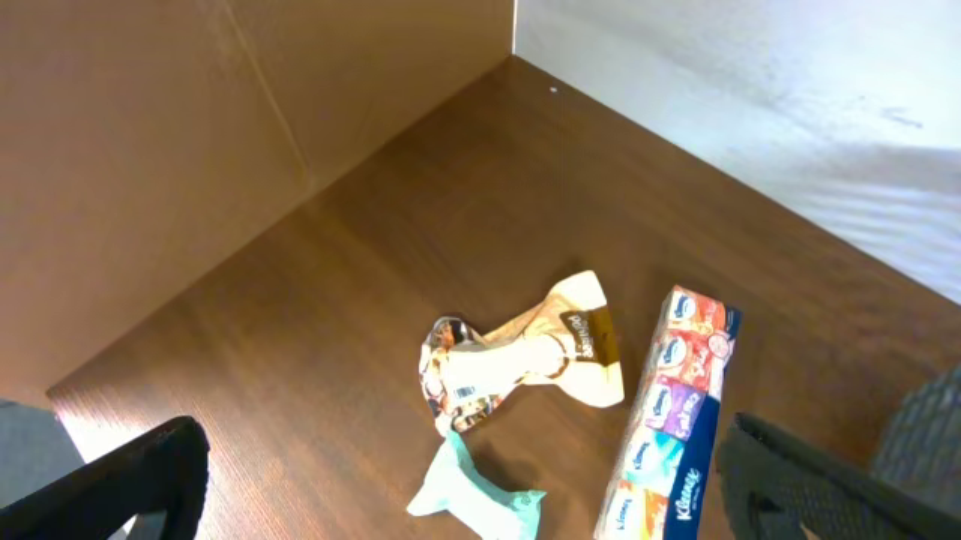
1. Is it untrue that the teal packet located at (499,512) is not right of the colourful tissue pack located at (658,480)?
No
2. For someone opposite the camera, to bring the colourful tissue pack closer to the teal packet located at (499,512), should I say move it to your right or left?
Right
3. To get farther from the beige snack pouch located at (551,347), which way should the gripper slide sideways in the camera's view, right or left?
Left
